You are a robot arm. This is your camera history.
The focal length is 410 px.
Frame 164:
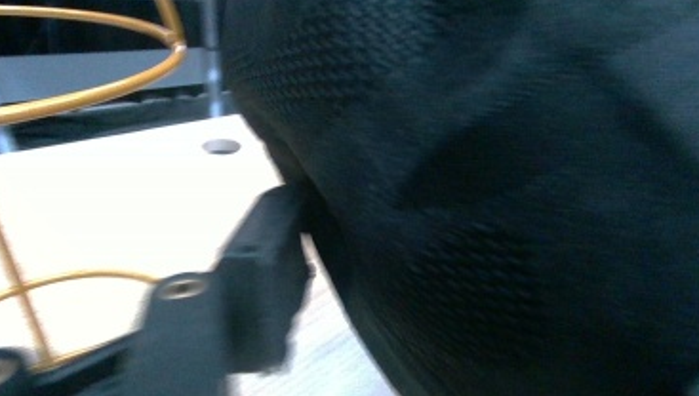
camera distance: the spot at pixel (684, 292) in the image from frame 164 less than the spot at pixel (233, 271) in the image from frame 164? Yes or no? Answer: yes
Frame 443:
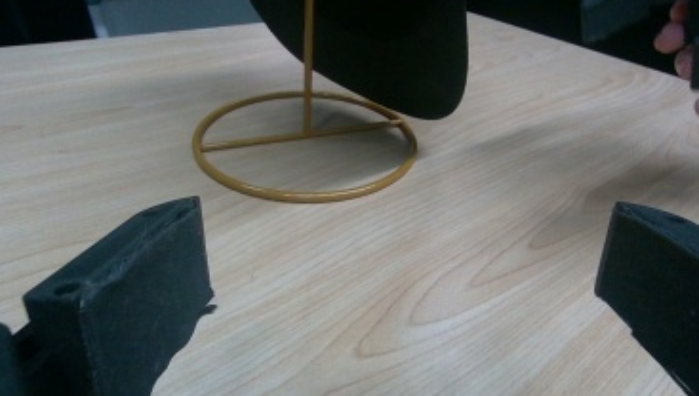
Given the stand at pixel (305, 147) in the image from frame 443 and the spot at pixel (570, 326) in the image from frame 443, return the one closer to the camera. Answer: the spot at pixel (570, 326) in the image from frame 443
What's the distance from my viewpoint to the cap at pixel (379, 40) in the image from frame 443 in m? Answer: roughly 0.243m
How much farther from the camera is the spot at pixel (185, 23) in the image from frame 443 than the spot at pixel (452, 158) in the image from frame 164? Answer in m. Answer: 1.603m
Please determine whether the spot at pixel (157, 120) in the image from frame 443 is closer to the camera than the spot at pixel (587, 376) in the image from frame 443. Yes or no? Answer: no
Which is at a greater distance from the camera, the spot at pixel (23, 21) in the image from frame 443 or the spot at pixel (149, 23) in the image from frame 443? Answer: the spot at pixel (149, 23) in the image from frame 443
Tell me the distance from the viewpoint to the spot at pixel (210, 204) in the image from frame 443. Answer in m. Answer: roughly 0.239m
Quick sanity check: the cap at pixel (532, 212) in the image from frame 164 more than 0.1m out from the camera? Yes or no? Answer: no
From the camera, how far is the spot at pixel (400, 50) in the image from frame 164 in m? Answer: roughly 0.063m
